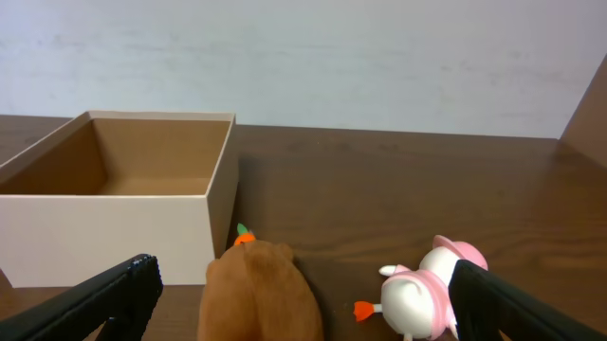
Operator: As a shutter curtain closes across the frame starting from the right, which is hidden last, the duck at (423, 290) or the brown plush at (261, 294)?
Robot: the brown plush
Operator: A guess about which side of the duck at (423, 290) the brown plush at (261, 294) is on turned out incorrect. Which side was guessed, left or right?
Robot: right
